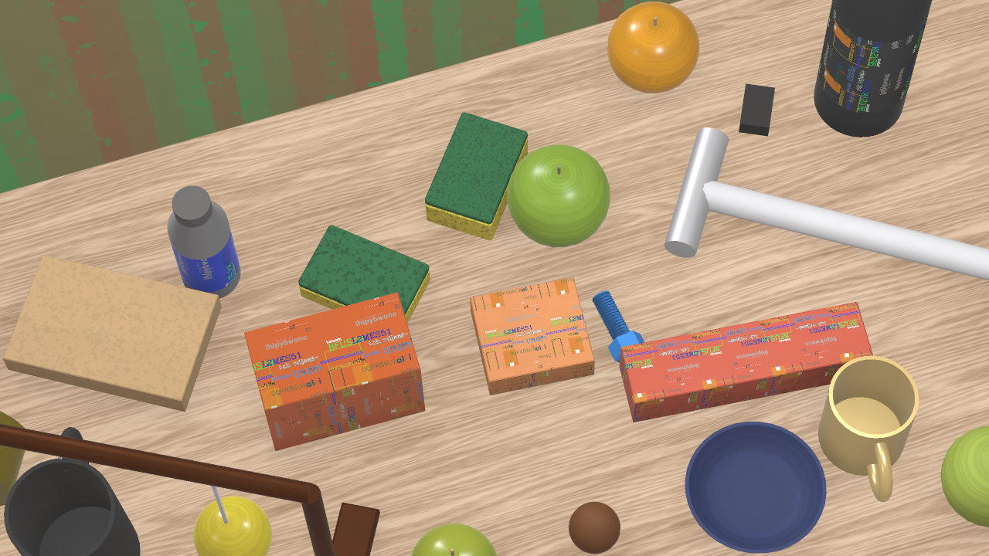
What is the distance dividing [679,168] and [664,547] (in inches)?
13.19

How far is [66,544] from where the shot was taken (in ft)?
5.663

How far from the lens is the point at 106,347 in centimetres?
188.5

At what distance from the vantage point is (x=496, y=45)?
241.9cm

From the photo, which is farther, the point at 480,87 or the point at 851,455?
the point at 480,87

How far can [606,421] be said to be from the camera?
1.875 metres

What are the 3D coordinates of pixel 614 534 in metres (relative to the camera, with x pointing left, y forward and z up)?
(-0.092, 1.802, -0.196)

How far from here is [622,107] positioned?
2001 millimetres

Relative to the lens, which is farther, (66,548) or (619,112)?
(619,112)

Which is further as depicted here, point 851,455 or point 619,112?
point 619,112

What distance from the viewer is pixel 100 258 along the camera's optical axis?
1.947 meters

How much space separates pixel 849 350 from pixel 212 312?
508 mm

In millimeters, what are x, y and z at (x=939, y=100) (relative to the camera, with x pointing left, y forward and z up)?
(-377, 1998, 150)

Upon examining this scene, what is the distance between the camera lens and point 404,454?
6.120ft

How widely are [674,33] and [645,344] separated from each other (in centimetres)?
27.2

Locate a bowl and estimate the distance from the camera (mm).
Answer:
(756,487), 1843 mm

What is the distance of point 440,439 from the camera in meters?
1.870

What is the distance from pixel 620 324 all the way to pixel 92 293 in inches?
16.77
